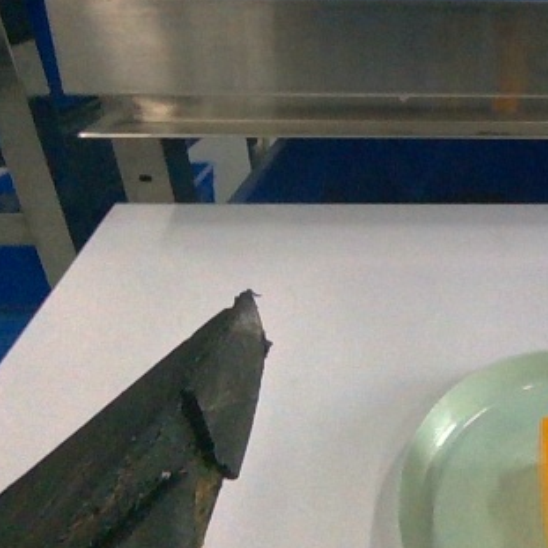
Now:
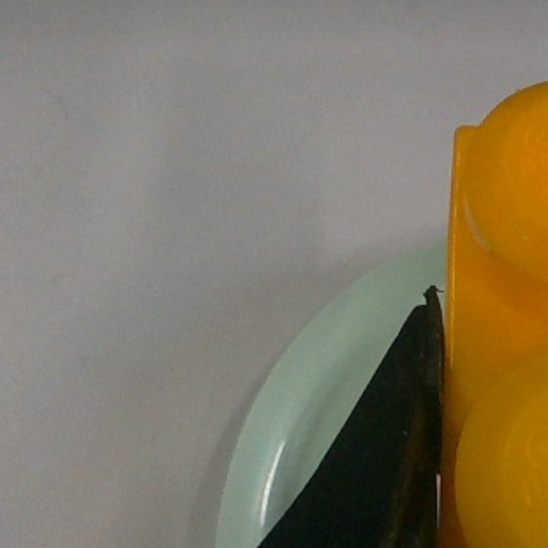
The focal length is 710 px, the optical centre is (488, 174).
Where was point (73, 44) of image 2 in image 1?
[295, 257]
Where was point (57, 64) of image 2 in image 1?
[286, 268]
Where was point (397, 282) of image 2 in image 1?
[492, 381]
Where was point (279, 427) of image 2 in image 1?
[424, 454]
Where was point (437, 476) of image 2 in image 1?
on the gripper
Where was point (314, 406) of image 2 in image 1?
[443, 446]
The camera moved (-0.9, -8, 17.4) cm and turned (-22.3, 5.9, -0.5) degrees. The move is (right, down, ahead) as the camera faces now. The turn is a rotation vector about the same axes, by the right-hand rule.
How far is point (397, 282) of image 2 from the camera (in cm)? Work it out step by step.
Match in image 1: (492, 381)
Lens distortion: small
With the camera's turn undone = (492, 381) rotated by (22.3, -5.9, 0.5) degrees = (418, 99)
Disparity in y = 99 − 282 = -183 px
Pixels from centre = 99 − 174 = -75 px
Depth = (focal length × move down − pixels from centre × move ahead) ÷ disparity = (710 × (-8) − (-75) × 17.4) ÷ (-183) = (-5680 − (-1305)) ÷ (-183) = -4375 ÷ (-183) = 23.9 cm
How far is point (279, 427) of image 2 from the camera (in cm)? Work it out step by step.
Match in image 1: (424, 454)
Lens distortion: small
With the camera's turn undone = (424, 454) rotated by (22.3, -5.9, 0.5) degrees = (354, 165)
Disparity in y = 165 − 427 = -262 px
Pixels from centre = 165 − 174 = -9 px
Depth = (focal length × move down − pixels from centre × move ahead) ÷ disparity = (710 × (-8) − (-9) × 17.4) ÷ (-262) = (-5680 − (-156.6)) ÷ (-262) = -5523.4 ÷ (-262) = 21.1 cm
